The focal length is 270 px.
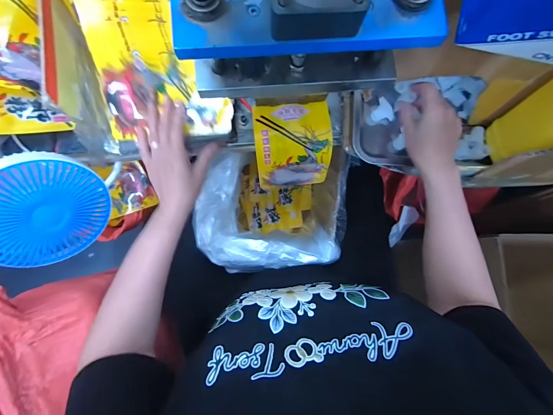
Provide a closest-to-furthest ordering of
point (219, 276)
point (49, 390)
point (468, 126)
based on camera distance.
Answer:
point (49, 390) → point (468, 126) → point (219, 276)

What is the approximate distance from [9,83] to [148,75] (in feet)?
0.571

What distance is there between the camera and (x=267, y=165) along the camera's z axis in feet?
1.404

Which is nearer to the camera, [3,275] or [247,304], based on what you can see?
[247,304]

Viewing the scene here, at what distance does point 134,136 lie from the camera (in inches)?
16.02

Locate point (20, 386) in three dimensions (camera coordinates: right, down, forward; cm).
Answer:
(-30.4, 21.3, 31.8)

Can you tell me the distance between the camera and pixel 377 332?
261mm

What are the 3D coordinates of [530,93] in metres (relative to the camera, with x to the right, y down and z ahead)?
(0.358, -0.161, 0.383)

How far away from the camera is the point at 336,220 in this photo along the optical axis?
22.08 inches

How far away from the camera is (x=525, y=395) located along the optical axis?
211 mm

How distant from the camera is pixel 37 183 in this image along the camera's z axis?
350mm

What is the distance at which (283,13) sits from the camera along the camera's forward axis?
0.199 meters

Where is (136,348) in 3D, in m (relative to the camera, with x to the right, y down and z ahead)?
(-0.164, 0.165, 0.313)

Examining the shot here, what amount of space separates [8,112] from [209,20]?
36.7cm

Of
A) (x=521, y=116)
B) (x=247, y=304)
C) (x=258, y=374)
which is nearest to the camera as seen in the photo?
(x=258, y=374)

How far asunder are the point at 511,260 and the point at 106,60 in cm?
151.5

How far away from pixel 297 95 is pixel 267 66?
0.071m

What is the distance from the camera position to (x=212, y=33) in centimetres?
22.2

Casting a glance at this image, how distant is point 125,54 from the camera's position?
381 mm

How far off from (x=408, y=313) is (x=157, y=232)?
315 mm

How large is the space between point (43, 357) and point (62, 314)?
52mm

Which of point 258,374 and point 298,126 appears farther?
point 298,126
